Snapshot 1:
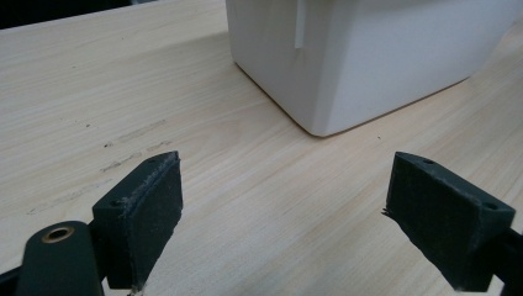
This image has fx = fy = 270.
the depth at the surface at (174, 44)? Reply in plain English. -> The z-distance from the camera to the surface at (174, 44) is 333 millimeters.
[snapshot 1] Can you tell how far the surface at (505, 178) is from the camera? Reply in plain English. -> In camera coordinates, the surface at (505, 178) has a depth of 190 millimeters.
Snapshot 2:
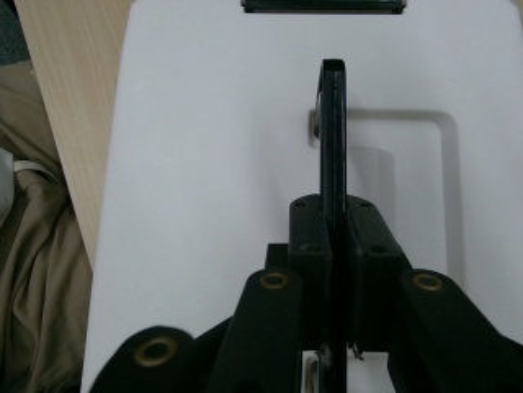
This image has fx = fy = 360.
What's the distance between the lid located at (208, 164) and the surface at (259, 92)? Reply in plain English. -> The lid located at (208, 164) and the surface at (259, 92) sit about 33 millimeters from each other.
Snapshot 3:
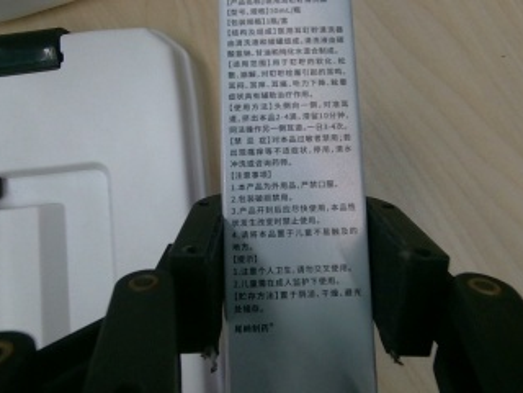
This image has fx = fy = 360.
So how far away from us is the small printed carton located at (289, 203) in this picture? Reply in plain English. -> From the lens, the small printed carton located at (289, 203) is about 85 millimeters away.
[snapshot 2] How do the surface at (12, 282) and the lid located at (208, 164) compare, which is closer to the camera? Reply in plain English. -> Of the lid located at (208, 164) and the surface at (12, 282), the one nearer the lens is the lid located at (208, 164).
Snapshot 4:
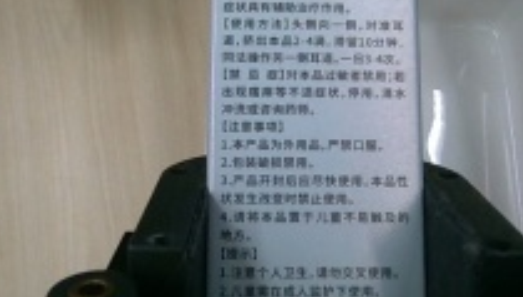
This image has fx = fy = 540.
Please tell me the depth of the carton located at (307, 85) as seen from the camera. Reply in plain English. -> The range from the camera to the carton located at (307, 85) is 91 millimeters.
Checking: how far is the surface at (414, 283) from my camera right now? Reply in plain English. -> As far as I can tell, the surface at (414, 283) is 85 millimeters from the camera.
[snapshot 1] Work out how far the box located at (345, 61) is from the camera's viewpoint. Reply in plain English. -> Looking through the camera, the box located at (345, 61) is about 168 millimeters away.
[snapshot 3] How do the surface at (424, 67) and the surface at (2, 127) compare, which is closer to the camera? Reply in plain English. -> In the depth comparison of the surface at (424, 67) and the surface at (2, 127), the closer one is the surface at (2, 127).
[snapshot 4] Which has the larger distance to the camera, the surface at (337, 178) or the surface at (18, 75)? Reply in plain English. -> Comparing the surface at (337, 178) with the surface at (18, 75), the object at greater depth is the surface at (18, 75).
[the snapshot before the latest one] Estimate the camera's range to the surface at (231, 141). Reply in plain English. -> The camera is separated from the surface at (231, 141) by 87 millimeters.
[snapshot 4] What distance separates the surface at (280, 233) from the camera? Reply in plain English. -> The estimated depth of the surface at (280, 233) from the camera is 86 millimeters.
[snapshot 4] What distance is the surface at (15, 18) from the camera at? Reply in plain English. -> The z-distance from the camera to the surface at (15, 18) is 364 millimeters.
